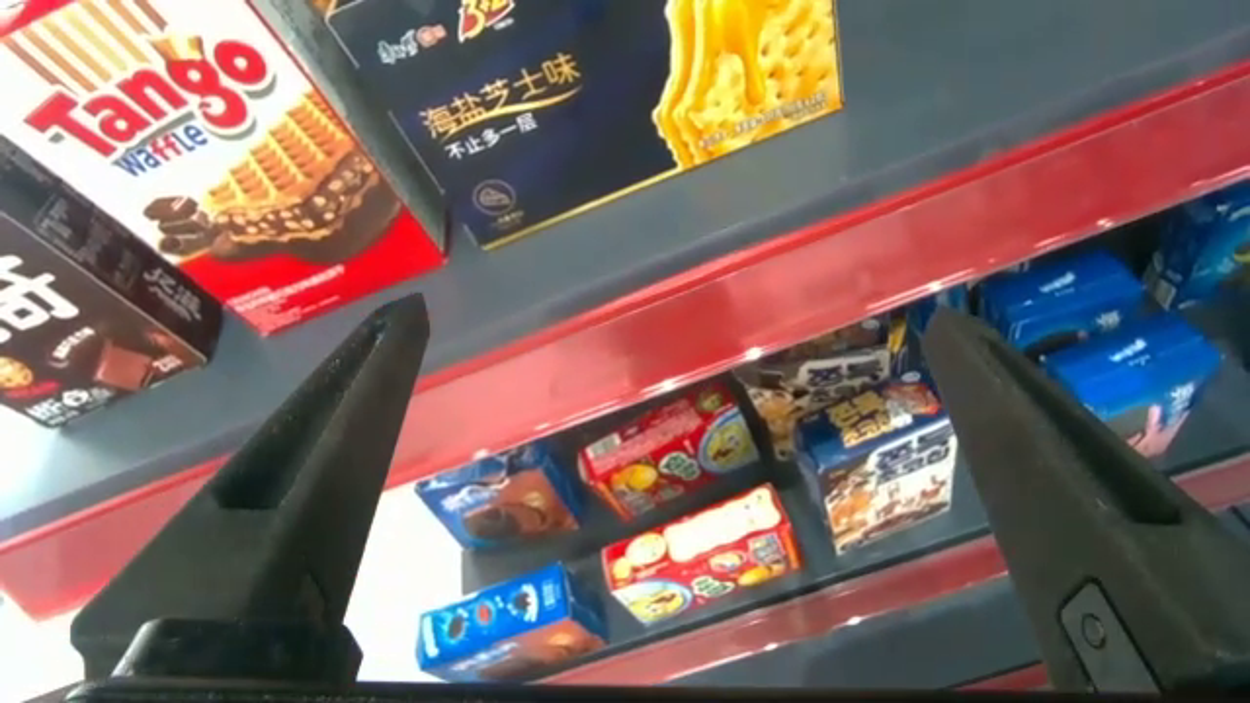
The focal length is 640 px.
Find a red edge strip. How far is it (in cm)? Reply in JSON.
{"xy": [1157, 153], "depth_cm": 21.1}
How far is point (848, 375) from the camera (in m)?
0.487
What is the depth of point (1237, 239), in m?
0.493
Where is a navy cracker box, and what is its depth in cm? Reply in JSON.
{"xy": [561, 100], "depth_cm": 22.8}
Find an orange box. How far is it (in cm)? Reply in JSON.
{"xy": [723, 549], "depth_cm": 49.2}
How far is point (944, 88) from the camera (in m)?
0.233
